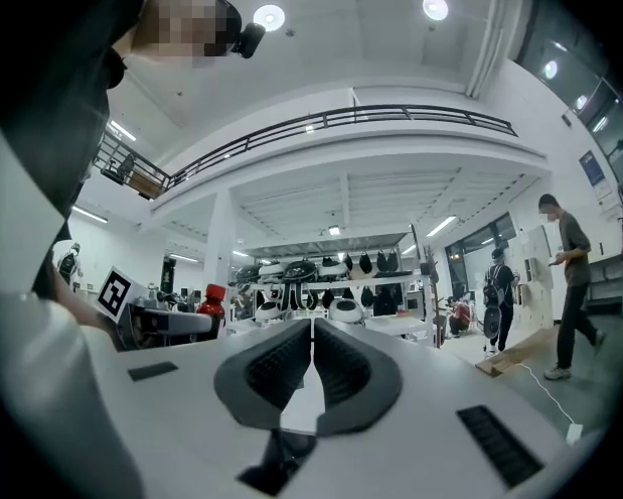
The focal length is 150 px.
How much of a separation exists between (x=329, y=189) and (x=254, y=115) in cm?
270.7

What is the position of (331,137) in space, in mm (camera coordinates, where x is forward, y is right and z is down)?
(1387, 208, -1179)

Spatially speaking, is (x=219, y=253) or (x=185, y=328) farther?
(x=219, y=253)

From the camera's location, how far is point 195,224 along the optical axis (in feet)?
9.73

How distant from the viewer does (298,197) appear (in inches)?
94.49

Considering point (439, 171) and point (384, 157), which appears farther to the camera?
point (439, 171)

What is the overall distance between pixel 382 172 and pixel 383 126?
0.68m

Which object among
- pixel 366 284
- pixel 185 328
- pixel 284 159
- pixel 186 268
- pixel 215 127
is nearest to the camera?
pixel 185 328

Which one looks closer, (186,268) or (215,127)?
(215,127)

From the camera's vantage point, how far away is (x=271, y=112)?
2674 millimetres

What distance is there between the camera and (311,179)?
201.2cm

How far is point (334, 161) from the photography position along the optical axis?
1.42 metres

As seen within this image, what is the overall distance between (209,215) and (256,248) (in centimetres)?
190.2

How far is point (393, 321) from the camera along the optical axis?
1.28m

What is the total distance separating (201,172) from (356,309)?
105.56 inches

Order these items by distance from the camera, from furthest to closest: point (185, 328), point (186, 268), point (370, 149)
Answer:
point (186, 268) > point (370, 149) > point (185, 328)

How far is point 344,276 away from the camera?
1.39m

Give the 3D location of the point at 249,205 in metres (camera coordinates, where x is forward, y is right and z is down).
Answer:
(2.566, -1.118, -0.791)

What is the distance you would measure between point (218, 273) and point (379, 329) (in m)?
1.60

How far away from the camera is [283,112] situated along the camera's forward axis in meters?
2.70

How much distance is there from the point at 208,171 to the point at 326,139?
1.66 meters

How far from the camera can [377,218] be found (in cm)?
315.7

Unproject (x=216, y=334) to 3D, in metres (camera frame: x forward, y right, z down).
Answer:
(0.176, -0.130, 0.116)
